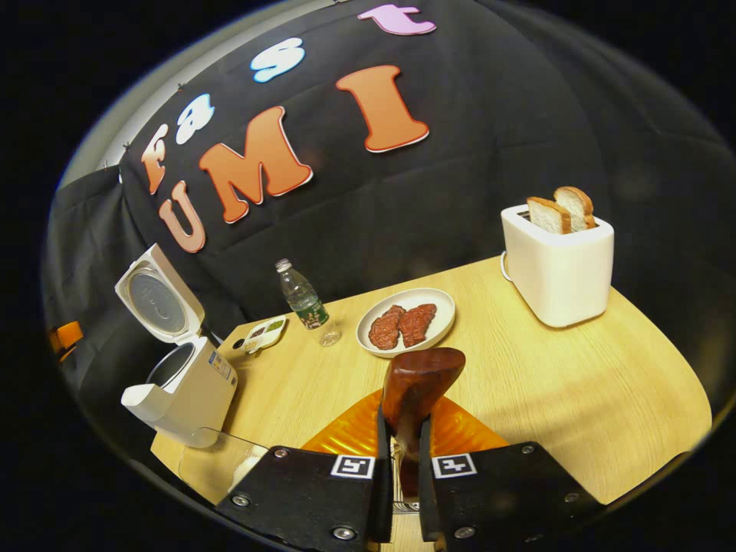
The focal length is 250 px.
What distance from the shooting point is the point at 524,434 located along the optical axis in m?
0.167

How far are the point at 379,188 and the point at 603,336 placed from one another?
23.07 inches

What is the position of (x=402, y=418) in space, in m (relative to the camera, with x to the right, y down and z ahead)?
(0.013, 0.072, 0.090)

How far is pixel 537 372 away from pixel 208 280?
3.421ft

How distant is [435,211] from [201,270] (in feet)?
2.830

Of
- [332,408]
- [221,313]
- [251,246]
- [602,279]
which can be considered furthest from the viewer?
[221,313]

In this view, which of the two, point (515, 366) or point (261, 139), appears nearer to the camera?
point (515, 366)

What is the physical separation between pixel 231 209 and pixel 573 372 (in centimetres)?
91.6

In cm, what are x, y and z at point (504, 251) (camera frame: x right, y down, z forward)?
(36.4, -7.6, 58.3)

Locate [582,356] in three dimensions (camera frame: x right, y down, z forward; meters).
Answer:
(0.276, 0.121, 0.210)

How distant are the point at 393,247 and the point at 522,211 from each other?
14.31 inches

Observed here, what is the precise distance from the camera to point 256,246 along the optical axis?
28.86 inches

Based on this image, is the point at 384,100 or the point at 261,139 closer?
the point at 384,100

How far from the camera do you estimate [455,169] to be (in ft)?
1.670

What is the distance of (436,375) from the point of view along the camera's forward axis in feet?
0.265

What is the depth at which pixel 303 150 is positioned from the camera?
1.798 feet

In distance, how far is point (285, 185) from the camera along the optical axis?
1.990 ft

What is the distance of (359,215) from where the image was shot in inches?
24.44

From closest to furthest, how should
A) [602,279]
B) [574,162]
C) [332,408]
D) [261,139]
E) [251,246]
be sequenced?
[602,279], [332,408], [574,162], [261,139], [251,246]

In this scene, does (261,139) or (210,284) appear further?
(210,284)

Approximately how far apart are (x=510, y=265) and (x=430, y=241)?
0.249 m

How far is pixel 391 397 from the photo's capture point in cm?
9.0

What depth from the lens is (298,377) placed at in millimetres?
447
